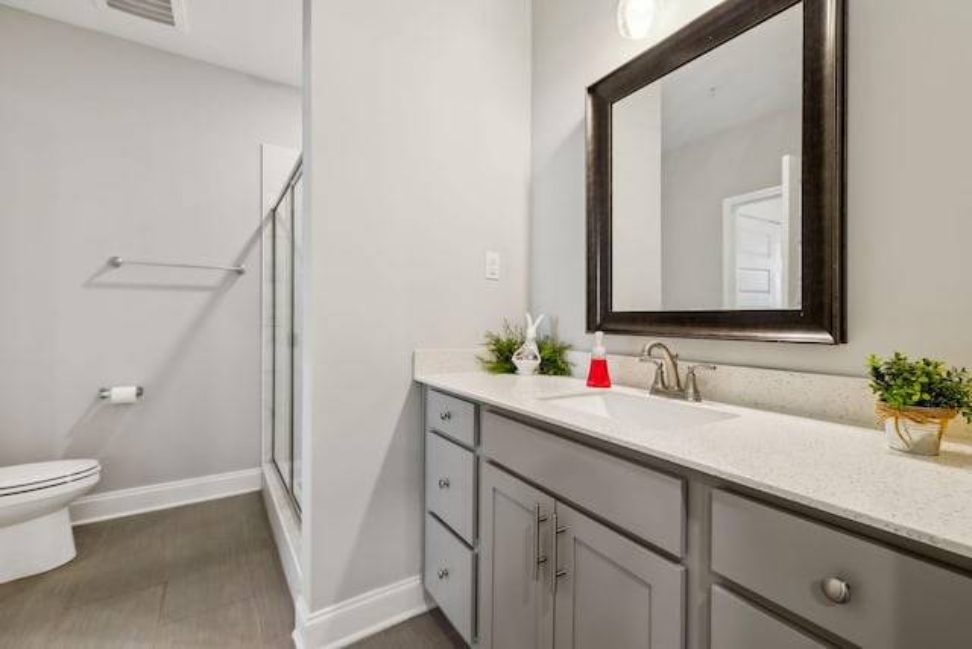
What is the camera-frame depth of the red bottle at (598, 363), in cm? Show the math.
Opposite edges: (599, 330), (598, 388)
True size parallel to the image plane ≈ 19.7 cm
Size in the image = √((599 - 598)² + (388 - 330)²) = 58 px
Focal length ≈ 430 px
Depth = focal length · true size / size in the image = 430 · 19.7 / 58 = 146.1 cm
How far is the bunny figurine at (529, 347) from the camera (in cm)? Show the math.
Opposite edges: (529, 313), (525, 375)
True size parallel to the image plane ≈ 24.6 cm
Size in the image = √((529 - 525)² + (375 - 313)²) = 62 px
Depth = focal length · true size / size in the image = 430 · 24.6 / 62 = 170.6 cm
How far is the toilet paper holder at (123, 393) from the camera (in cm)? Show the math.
Opposite edges: (97, 395), (143, 394)
True size parallel to the image plane ≈ 25.0 cm
Size in the image = √((143 - 97)² + (395 - 394)²) = 46 px
Depth = focal length · true size / size in the image = 430 · 25.0 / 46 = 233.7 cm
